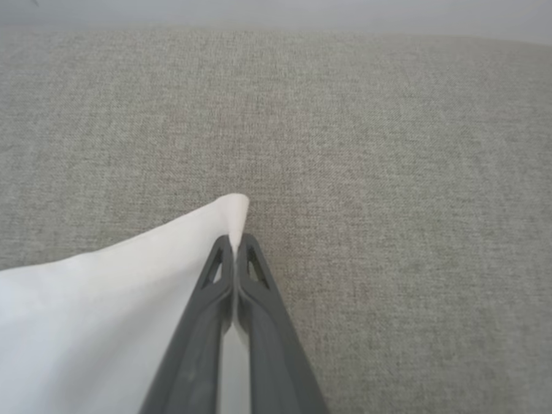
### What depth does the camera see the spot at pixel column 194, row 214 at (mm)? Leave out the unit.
101

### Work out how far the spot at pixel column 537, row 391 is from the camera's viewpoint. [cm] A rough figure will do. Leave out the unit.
9

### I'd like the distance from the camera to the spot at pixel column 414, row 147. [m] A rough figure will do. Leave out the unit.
0.12

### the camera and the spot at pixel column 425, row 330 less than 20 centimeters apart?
Yep.

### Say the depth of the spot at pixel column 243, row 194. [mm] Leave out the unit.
103

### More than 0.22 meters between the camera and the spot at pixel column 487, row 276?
Nope.

